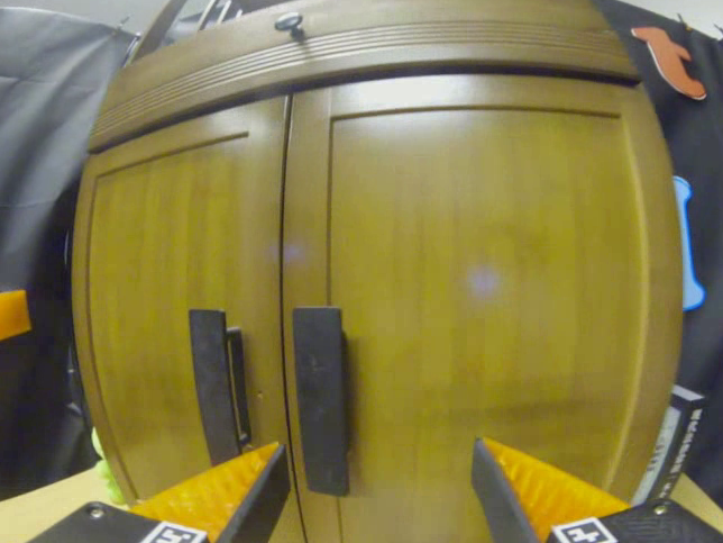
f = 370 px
Give the pixel coordinates of the shoe cabinet.
Answer:
[377, 258]
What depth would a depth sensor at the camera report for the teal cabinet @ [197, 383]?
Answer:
I can't tell, because I don't see any teal cabinet.
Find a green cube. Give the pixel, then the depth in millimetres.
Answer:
I can't tell, because I don't see any green cube.
What distance is there between the spot at pixel [195, 445] and the spot at pixel [264, 177]?
Answer:
About 270 mm
